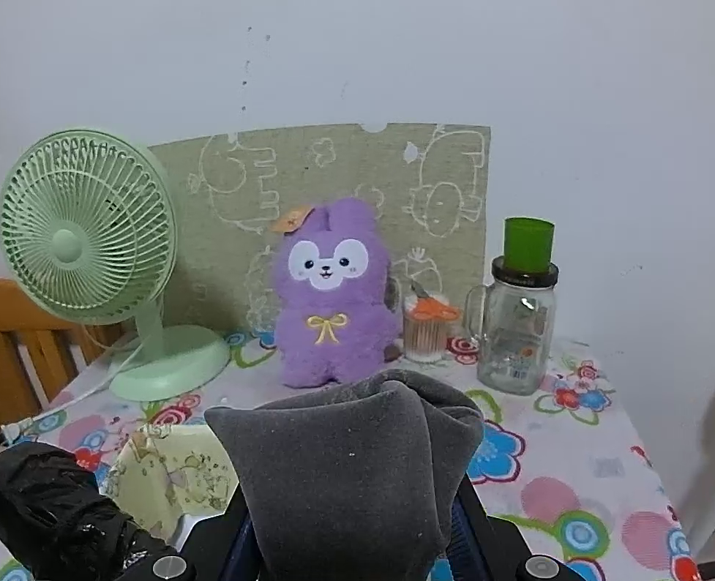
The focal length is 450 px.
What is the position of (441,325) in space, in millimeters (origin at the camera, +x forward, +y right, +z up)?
(530, 100, -40)

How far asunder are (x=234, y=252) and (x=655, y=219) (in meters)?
0.581

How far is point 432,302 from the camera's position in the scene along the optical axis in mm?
514

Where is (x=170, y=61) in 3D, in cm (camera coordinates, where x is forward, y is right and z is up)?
(51.9, -24.7, 32.2)

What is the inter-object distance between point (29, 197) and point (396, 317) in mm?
429

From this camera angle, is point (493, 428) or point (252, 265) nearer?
point (493, 428)

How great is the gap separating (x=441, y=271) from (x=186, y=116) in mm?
402

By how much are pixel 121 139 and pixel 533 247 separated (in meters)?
0.408

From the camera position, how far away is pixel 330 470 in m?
0.091

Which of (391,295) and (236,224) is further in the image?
(236,224)

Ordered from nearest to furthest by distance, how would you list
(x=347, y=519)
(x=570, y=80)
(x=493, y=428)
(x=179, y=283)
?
(x=347, y=519) < (x=493, y=428) < (x=570, y=80) < (x=179, y=283)

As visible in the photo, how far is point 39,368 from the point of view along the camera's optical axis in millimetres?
699

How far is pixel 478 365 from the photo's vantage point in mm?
503

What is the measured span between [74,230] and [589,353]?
627 millimetres

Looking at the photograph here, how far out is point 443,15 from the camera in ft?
1.535

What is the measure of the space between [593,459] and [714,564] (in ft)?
3.266

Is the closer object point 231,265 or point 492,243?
point 492,243

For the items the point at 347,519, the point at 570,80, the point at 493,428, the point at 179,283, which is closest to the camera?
the point at 347,519

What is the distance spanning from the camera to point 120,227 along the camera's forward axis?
0.383m

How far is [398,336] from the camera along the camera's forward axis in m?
0.524

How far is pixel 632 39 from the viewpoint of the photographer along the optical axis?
43.5 cm

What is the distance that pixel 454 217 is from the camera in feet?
1.832

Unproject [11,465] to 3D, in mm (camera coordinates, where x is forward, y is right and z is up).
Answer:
(123, -131, -59)
